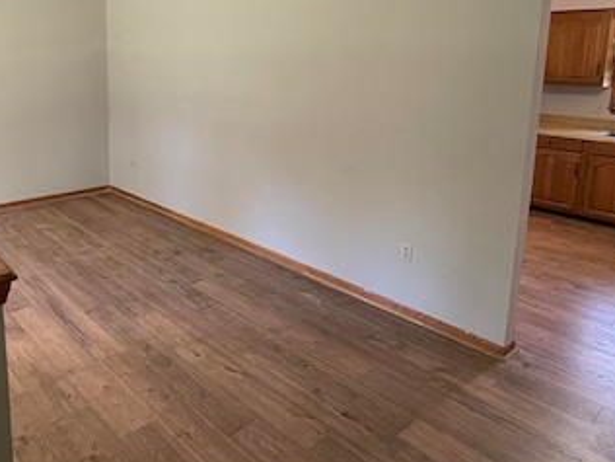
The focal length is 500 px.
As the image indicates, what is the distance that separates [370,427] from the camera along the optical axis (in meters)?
2.43

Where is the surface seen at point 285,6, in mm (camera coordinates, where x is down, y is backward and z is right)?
(-1594, -3368, -161)

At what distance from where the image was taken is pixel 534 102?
2645 millimetres

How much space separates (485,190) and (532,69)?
65 centimetres

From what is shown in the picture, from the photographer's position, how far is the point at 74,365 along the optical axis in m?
2.53

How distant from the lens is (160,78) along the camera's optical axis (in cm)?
451

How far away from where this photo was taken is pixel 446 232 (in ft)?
10.1

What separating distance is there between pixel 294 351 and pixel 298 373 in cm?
19

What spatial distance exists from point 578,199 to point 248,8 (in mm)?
3711

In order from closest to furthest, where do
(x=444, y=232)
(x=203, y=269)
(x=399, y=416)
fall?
(x=399, y=416), (x=444, y=232), (x=203, y=269)

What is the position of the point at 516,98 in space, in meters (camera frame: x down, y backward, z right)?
(-0.68, -2.66, 1.00)

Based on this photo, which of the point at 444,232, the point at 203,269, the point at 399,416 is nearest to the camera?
the point at 399,416

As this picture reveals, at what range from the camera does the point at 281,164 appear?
12.3ft

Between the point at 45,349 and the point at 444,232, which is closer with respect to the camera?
the point at 45,349

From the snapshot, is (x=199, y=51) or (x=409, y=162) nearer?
(x=409, y=162)

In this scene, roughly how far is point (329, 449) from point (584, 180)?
4172 mm

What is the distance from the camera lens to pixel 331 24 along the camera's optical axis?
10.4ft

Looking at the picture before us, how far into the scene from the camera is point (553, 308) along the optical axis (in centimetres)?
367

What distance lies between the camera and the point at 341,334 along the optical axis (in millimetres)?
3109

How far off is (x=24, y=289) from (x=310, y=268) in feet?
6.53

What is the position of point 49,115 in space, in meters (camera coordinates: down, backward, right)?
(-1.19, -4.72, -2.71)

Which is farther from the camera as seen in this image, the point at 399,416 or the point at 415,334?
the point at 415,334

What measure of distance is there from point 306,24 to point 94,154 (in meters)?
3.16
